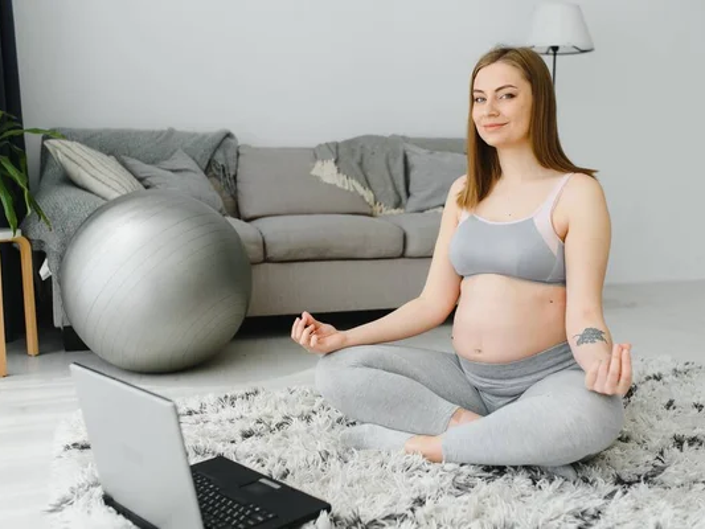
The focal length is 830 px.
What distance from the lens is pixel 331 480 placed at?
1.54 meters

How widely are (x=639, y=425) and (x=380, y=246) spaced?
1.48m

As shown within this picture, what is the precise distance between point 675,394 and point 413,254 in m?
1.32

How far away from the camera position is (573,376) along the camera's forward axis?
5.05ft

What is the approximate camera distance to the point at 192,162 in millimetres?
3466

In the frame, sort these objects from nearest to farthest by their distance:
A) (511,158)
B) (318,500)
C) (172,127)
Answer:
(318,500)
(511,158)
(172,127)

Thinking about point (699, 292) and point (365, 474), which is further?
point (699, 292)

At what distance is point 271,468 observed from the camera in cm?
161

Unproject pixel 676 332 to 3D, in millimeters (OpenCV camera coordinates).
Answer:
(1272, 267, 3233)

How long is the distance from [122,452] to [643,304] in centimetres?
314

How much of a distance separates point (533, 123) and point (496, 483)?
0.69m

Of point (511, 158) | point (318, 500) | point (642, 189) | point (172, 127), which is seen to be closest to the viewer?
point (318, 500)

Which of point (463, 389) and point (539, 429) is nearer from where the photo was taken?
point (539, 429)

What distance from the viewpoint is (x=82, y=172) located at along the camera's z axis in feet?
9.72

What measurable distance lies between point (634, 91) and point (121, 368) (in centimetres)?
329

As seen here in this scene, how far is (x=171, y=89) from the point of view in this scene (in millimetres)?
3762

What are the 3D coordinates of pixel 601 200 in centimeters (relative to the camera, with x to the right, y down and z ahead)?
(48, -12, 158)

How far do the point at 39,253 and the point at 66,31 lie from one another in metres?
1.01

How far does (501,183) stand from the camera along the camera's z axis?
1.72 meters

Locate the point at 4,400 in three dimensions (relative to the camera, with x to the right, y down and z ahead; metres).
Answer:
(-0.97, 0.38, 2.33)

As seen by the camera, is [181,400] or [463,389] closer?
[463,389]

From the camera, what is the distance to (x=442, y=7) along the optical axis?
421 cm

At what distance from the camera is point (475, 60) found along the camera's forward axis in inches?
171
